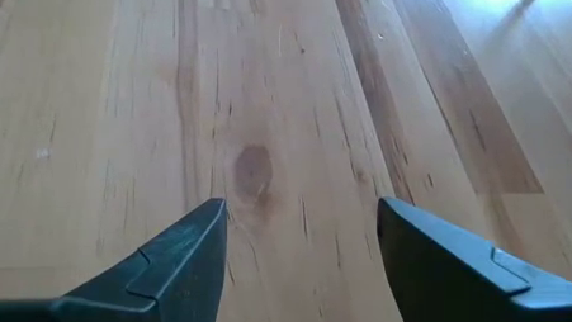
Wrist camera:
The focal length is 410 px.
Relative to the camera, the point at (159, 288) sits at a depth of 6.1 cm.
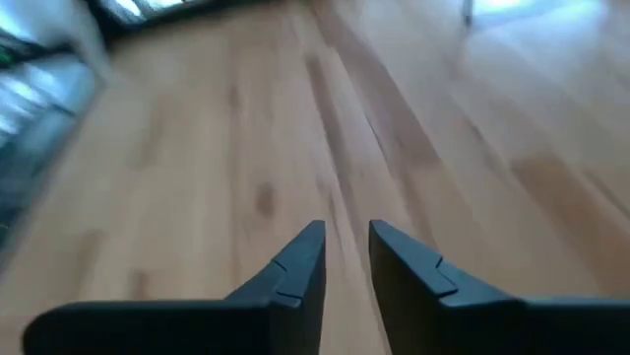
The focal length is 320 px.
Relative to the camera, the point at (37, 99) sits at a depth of 46.3 cm.
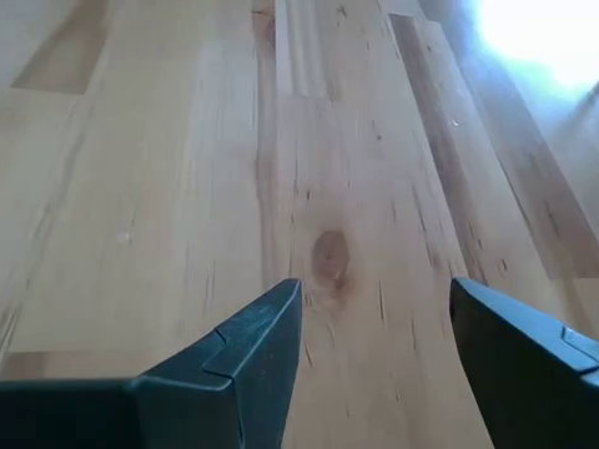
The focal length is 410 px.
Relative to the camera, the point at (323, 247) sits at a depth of 18.0 cm.
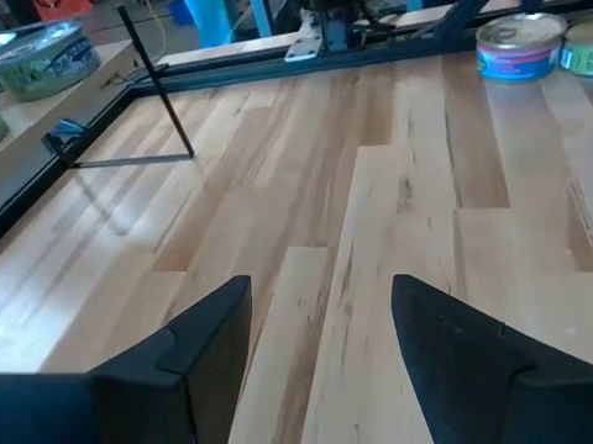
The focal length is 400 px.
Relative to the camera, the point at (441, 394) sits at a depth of 8.0 cm.
